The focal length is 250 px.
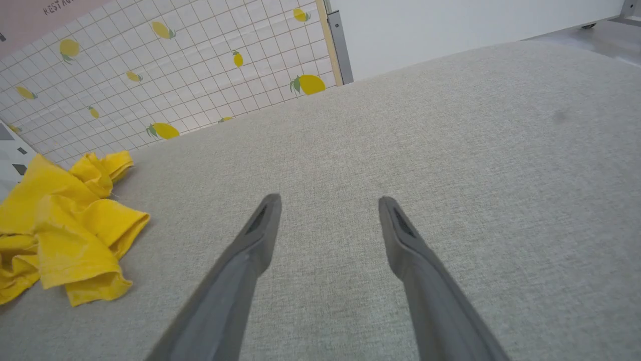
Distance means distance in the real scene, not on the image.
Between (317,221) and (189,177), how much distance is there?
175 mm

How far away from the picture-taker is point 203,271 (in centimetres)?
17.2

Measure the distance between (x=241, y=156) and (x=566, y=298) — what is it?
27.1 cm

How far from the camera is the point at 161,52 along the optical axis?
2.465 feet

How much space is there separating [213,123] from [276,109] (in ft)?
2.111

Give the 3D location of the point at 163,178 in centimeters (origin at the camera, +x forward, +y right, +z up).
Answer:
(28.6, -18.5, 0.1)

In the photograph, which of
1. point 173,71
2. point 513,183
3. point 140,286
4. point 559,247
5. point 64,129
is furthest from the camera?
point 64,129

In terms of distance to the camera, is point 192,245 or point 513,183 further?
point 192,245

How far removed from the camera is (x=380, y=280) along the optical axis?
13.4 cm

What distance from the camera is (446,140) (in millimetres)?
203

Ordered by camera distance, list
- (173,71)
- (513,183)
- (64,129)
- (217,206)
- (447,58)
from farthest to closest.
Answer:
1. (64,129)
2. (173,71)
3. (447,58)
4. (217,206)
5. (513,183)

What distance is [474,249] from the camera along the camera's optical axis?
131 millimetres

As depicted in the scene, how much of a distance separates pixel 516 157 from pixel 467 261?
0.097m

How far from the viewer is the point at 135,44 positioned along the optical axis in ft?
2.398

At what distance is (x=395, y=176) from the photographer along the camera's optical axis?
0.187 m

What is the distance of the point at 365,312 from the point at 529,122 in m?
0.201

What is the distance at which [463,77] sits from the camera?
283 mm

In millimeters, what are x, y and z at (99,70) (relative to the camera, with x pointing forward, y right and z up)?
(768, -717, 353)

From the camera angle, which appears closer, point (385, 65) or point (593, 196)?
point (593, 196)

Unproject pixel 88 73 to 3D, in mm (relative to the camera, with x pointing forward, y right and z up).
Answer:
(772, -759, 347)

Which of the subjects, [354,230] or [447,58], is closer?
[354,230]

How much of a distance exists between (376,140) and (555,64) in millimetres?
229

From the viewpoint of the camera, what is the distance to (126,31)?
0.706 m
